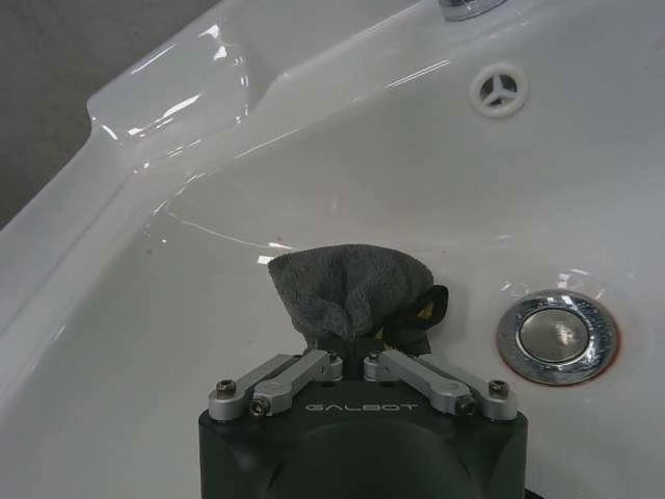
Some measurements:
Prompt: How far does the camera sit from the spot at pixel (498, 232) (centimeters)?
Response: 25.3 centimetres

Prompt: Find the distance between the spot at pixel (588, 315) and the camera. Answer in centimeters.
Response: 21.8 centimetres

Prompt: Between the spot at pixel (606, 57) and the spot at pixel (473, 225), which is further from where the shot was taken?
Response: the spot at pixel (473, 225)

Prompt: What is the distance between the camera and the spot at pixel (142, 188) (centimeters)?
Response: 34.7 centimetres

